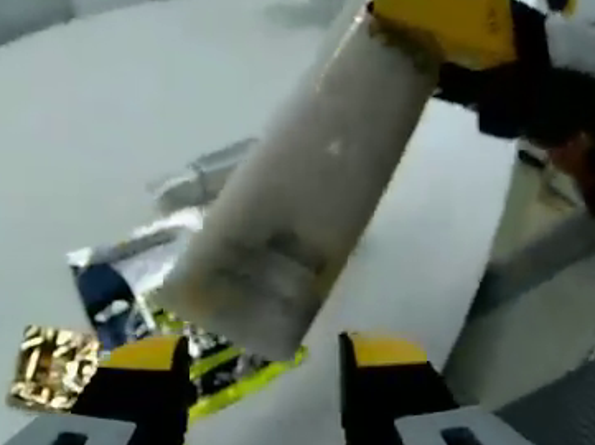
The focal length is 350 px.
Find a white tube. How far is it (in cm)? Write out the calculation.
Position in the image: (261, 266)
Edge pixels: (280, 107), (390, 178)
Span in pixels = √((390 - 280)² + (178 - 107)²) = 131 px
Physical span ≈ 4.3 cm
Depth = focal length × physical span / span in pixels = 350 × 4.3 / 131 = 11.5 cm
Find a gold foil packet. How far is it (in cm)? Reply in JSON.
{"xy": [56, 365], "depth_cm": 18.3}
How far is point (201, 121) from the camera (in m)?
0.423
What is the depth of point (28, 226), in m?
0.275
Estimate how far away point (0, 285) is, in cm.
22.3
